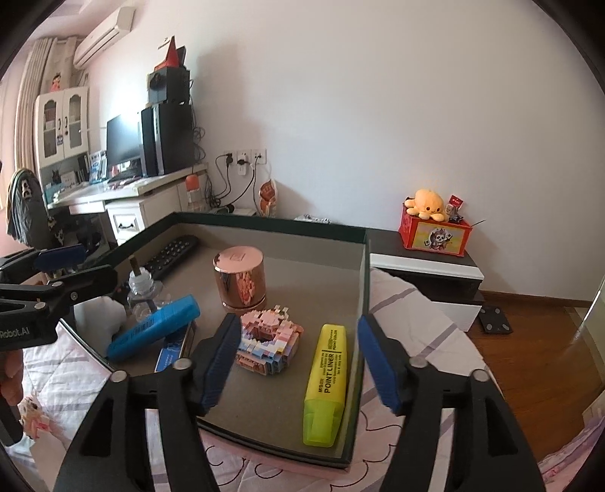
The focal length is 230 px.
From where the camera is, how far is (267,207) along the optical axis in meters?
1.16

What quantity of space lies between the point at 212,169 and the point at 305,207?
1.926 feet

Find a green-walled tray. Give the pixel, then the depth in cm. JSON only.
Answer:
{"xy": [366, 288], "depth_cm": 17.5}

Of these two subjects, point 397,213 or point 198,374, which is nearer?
point 198,374

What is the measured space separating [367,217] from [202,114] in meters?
1.11

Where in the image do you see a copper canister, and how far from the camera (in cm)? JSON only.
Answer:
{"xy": [239, 276], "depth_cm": 19.0}

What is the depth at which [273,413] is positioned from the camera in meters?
0.13

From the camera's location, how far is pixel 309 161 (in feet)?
3.63

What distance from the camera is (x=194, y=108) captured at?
1.05 metres

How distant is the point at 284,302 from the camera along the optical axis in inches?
9.05

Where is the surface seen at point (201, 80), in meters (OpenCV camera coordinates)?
(-0.554, -1.030, 0.959)

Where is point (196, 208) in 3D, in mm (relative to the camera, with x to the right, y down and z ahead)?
(-506, -252, 1064)

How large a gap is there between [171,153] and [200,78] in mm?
513

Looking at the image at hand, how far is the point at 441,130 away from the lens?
2.832ft

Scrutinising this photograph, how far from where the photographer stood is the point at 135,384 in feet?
0.20

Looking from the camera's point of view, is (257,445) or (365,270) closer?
(257,445)

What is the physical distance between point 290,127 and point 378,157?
46.2 centimetres

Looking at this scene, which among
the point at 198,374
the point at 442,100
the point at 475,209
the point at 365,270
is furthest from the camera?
the point at 475,209

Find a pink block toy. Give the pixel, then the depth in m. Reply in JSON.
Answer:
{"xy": [270, 346], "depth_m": 0.157}

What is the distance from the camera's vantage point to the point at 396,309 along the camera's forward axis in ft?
0.72

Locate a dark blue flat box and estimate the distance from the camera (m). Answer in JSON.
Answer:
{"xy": [175, 347], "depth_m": 0.157}
